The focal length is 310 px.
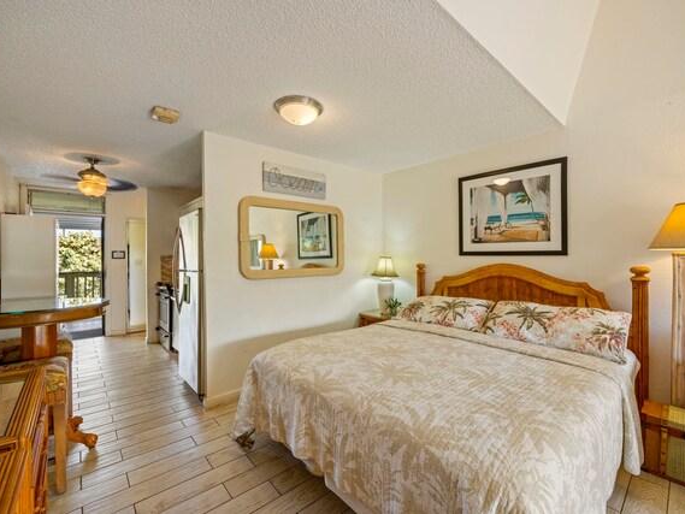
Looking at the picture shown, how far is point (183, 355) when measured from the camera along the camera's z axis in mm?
3155

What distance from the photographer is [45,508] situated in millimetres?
1384

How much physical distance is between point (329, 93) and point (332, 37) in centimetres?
51

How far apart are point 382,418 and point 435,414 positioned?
21cm

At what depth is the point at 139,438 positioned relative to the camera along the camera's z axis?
2.28 metres

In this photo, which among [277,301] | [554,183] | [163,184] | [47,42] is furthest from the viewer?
[163,184]

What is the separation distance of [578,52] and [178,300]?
415 cm

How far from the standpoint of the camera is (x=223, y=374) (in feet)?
9.12

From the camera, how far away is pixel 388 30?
57.9 inches

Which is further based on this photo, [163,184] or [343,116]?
[163,184]

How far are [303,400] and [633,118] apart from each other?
2.88 meters

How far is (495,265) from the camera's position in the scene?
2.86 m

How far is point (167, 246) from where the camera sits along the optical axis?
195 inches

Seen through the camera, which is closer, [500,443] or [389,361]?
[500,443]

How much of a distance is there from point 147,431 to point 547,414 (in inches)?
103

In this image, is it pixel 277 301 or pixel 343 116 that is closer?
pixel 343 116

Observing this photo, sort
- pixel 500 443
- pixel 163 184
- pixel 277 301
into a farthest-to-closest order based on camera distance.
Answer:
pixel 163 184
pixel 277 301
pixel 500 443

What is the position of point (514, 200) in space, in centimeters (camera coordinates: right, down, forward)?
(154, -51, 276)

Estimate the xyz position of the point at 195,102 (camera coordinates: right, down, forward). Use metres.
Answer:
(-0.99, -1.04, 2.16)

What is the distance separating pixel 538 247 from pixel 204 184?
287 centimetres

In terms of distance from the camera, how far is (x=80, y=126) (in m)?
2.55

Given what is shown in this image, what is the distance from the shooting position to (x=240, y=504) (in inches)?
64.7

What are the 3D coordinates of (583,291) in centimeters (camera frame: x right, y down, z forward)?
(184, 27, 234)
